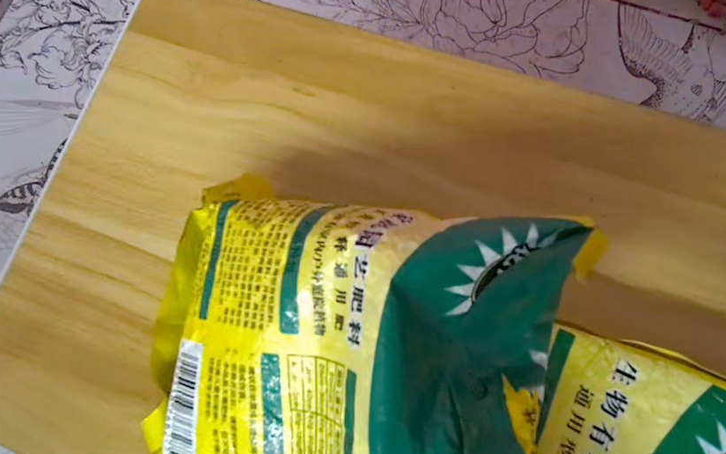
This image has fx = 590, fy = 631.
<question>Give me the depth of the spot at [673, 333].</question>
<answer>19.1 cm.</answer>
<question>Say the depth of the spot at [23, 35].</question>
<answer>58.7 cm.</answer>
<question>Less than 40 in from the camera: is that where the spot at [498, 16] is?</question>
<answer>Yes.</answer>
